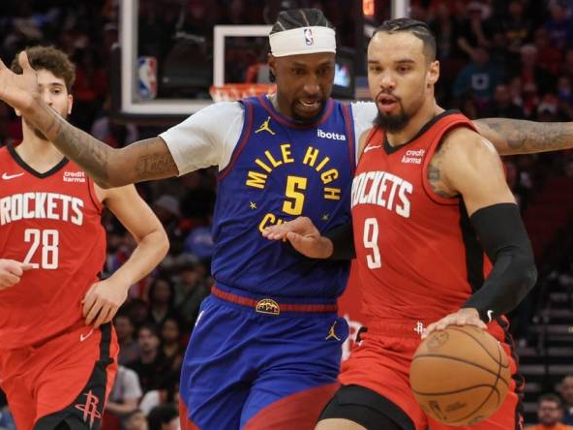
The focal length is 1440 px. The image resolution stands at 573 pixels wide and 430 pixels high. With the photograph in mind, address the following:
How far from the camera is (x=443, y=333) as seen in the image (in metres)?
4.96

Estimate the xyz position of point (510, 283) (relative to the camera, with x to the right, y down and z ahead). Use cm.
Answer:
(79, 24, 507)

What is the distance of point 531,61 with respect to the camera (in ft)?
64.5

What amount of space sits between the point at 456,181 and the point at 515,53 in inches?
590

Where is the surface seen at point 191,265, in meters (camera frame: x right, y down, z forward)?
(-1.05, 0.56, 15.86)

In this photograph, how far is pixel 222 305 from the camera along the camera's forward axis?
6141mm

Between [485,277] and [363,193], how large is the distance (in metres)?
0.58

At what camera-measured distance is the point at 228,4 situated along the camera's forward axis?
12610mm

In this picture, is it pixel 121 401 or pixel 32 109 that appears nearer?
pixel 32 109

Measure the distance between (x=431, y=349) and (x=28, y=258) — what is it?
2.57 meters

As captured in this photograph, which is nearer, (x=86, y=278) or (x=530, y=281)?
(x=530, y=281)

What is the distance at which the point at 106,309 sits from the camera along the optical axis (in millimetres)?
6869

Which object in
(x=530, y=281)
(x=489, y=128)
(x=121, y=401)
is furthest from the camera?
(x=121, y=401)

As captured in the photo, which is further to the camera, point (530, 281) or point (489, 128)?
point (489, 128)

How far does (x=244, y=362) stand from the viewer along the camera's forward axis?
6.02 meters

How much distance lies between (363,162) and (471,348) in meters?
1.13

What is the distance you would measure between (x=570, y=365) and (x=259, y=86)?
20.3 ft

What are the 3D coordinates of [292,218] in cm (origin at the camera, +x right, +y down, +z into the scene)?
(3, 1, 602)

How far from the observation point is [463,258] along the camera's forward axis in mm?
5452

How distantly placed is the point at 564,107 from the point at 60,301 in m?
12.4

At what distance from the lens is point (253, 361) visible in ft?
19.7

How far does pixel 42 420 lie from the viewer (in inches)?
257

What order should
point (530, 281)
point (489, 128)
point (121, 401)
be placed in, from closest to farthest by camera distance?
point (530, 281) < point (489, 128) < point (121, 401)
